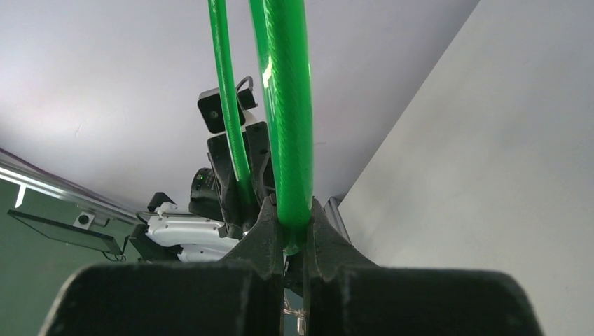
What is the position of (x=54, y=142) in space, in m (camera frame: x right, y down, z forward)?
(-0.609, -0.064, 0.741)

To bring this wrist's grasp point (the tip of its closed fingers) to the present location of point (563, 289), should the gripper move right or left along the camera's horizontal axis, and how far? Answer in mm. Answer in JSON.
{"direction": "right", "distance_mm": 258}

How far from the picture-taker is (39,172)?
0.768 metres

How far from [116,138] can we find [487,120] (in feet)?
2.631

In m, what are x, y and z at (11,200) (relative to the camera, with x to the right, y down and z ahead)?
(-0.746, 0.084, 0.774)

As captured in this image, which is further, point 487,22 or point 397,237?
point 487,22

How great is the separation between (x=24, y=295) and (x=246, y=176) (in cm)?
158.6

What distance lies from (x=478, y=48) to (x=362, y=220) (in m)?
0.412

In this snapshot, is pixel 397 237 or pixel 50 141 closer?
pixel 397 237

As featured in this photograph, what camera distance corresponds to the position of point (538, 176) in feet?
1.184

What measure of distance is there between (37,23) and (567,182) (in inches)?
37.23

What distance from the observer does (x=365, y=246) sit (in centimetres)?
61.9

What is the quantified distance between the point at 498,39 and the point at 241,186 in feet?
1.801

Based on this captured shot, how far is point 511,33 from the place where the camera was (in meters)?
0.506

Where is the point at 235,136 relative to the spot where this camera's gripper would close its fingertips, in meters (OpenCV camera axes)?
(-0.046, -0.041, 0.075)

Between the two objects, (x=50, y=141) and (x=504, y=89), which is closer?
(x=504, y=89)

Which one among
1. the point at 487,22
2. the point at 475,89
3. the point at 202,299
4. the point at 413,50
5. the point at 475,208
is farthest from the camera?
the point at 413,50

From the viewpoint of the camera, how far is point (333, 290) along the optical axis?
0.038 m

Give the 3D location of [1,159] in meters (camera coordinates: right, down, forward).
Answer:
(-0.733, -0.020, 0.736)

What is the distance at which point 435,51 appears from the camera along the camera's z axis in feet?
2.372

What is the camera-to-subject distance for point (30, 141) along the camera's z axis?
73.6cm

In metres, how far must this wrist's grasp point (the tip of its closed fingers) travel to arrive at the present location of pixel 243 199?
0.093

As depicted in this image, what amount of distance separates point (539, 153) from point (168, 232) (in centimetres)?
53.5

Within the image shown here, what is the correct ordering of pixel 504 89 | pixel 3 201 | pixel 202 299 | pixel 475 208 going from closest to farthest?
pixel 202 299 < pixel 475 208 < pixel 504 89 < pixel 3 201

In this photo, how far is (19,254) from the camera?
1258mm

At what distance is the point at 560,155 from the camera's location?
34.8 cm

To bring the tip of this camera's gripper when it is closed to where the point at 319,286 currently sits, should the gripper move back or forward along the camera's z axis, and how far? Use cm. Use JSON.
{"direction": "back", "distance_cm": 10.7}
